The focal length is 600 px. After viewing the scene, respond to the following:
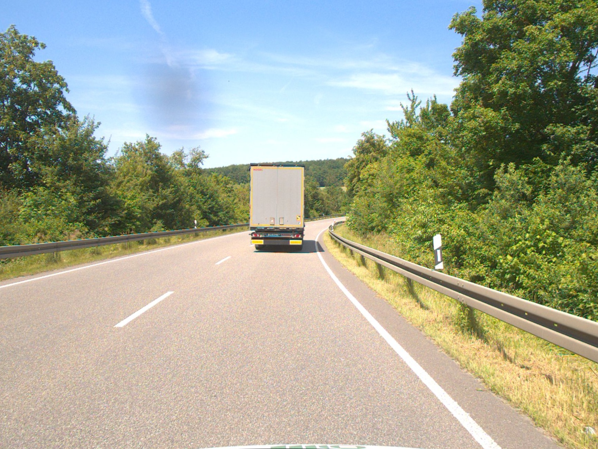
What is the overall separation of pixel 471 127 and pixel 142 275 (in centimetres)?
988

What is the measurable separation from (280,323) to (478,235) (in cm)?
852

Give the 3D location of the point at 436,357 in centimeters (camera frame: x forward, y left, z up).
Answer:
(691, -156, -144)

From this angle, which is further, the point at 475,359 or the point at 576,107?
the point at 576,107

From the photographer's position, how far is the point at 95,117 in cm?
3165

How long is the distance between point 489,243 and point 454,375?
32.1 ft

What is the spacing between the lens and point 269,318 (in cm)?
943

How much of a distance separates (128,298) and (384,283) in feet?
19.7

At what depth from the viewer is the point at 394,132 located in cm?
4204

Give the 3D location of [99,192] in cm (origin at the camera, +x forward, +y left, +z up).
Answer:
(3200, 1067, 160)

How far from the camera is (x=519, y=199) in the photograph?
15591mm

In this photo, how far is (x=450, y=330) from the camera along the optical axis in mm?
8284

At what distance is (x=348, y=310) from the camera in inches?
407

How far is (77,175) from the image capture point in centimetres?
3172

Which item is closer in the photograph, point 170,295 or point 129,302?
point 129,302

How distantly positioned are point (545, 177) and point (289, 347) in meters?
11.5

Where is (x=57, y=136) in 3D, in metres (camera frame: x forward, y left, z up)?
(35.26, 14.24, 4.97)

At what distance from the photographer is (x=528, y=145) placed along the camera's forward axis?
19.3m

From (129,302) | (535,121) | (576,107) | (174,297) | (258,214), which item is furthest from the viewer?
(258,214)

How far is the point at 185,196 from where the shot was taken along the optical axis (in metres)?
48.5

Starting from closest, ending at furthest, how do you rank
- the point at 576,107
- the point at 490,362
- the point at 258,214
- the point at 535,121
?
1. the point at 490,362
2. the point at 535,121
3. the point at 576,107
4. the point at 258,214

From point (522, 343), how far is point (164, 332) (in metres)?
4.93

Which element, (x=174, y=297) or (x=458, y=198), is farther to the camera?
(x=458, y=198)
